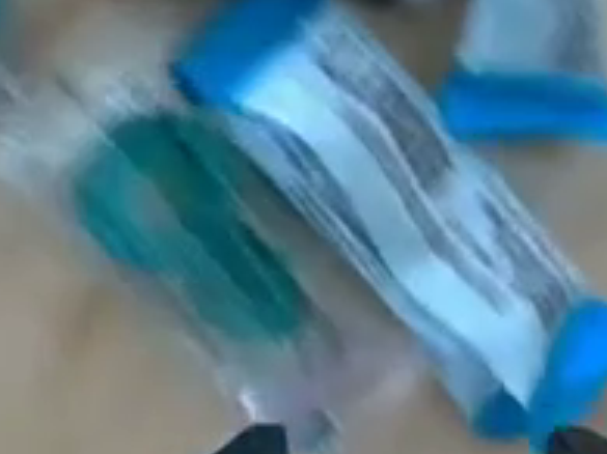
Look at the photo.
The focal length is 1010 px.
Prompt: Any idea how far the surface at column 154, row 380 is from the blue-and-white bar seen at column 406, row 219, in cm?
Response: 5.1

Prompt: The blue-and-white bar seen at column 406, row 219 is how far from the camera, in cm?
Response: 16.3

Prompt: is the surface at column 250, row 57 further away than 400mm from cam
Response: No

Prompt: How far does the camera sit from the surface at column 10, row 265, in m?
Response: 0.167

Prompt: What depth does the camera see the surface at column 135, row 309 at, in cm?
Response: 17.1

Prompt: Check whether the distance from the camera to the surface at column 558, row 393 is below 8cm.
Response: No

